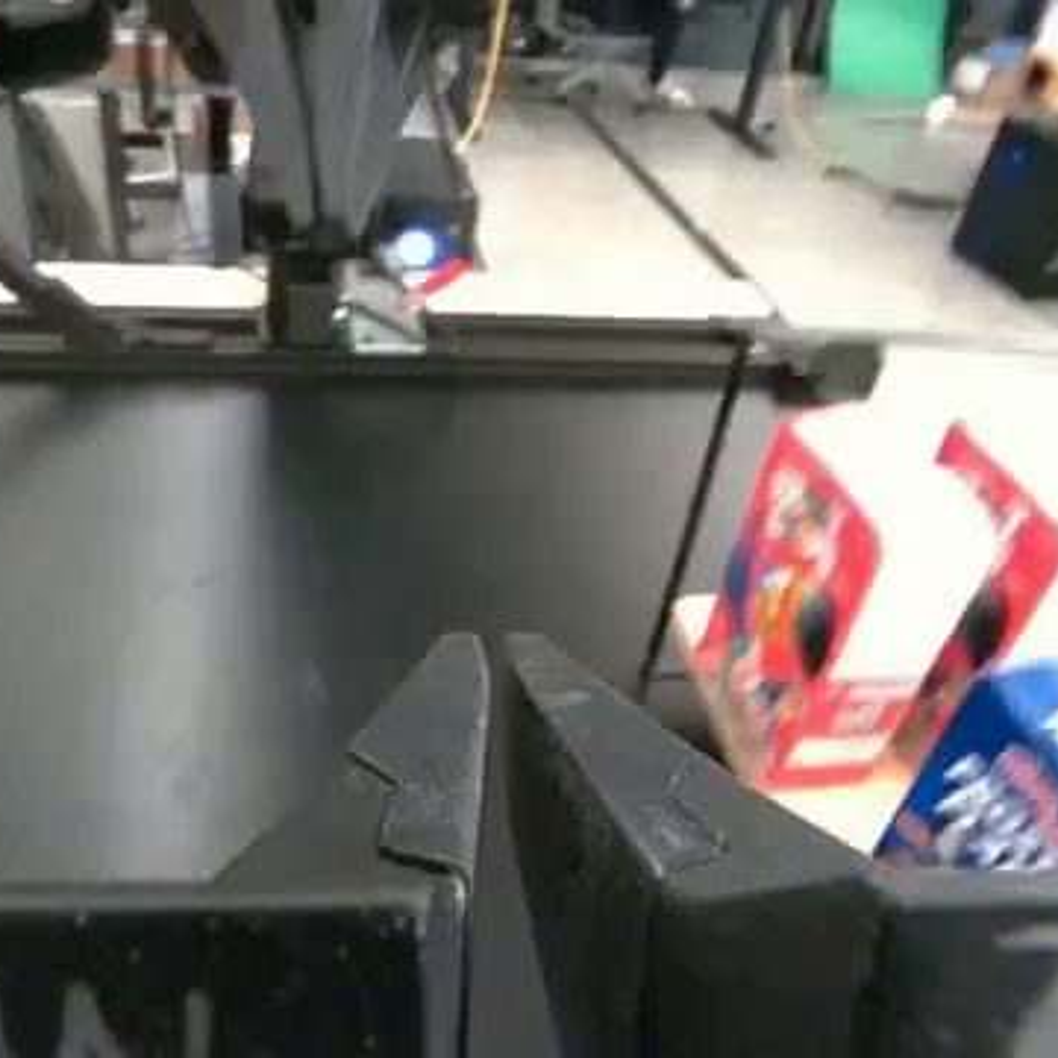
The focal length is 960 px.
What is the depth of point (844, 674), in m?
0.318
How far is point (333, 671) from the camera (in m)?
0.449
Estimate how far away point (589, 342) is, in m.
0.728
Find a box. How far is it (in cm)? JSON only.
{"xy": [859, 556], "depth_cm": 30.0}
